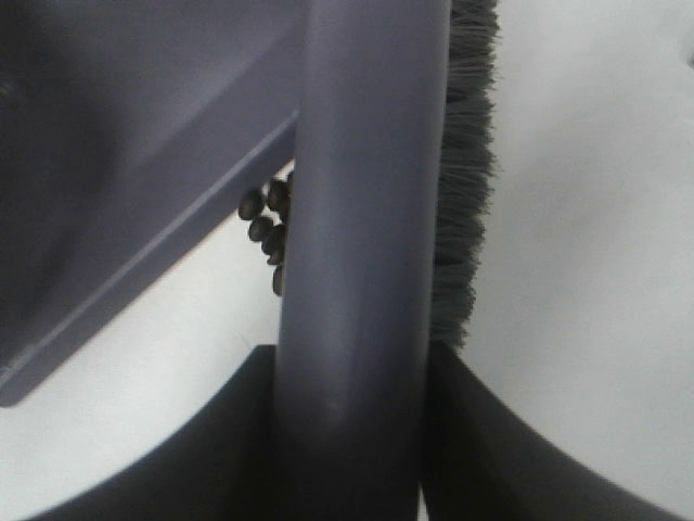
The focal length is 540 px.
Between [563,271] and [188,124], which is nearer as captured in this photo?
[563,271]

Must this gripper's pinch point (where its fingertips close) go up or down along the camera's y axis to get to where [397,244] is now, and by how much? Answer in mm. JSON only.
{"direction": "up", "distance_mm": 31}

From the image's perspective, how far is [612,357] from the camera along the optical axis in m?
0.172

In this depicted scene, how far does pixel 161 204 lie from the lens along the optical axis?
19.4 centimetres

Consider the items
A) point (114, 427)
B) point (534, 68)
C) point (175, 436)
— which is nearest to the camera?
point (175, 436)

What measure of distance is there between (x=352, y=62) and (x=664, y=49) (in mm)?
116

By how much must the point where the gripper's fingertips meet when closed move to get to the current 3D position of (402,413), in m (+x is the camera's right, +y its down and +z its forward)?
(0.009, -0.002, -0.027)

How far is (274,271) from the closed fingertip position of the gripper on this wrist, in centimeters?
6.5

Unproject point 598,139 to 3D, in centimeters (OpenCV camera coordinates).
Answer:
(7.6, -3.1, 16.7)

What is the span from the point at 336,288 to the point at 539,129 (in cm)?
10.4

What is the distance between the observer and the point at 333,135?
9.9cm

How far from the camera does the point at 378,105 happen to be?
9.9cm

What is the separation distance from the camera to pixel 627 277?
17.0cm

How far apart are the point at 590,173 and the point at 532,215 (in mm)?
21

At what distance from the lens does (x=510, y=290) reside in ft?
0.565

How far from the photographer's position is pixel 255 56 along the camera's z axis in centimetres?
18.7

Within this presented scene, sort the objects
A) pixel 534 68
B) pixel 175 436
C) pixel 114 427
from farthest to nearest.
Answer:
pixel 114 427
pixel 534 68
pixel 175 436

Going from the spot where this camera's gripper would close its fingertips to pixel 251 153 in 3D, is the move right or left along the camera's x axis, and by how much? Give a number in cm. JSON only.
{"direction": "left", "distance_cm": 3.3}

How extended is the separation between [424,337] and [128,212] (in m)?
0.138

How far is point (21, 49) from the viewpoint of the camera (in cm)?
19.3

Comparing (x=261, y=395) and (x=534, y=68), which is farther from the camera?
(x=534, y=68)

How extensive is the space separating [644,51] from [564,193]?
4.8cm

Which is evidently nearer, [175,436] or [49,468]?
[175,436]

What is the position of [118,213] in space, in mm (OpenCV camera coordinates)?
(-83, -10, 197)

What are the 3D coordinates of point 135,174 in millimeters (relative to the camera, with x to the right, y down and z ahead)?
(-76, -24, 196)

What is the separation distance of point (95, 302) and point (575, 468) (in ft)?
0.569

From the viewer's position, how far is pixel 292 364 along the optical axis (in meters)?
0.094
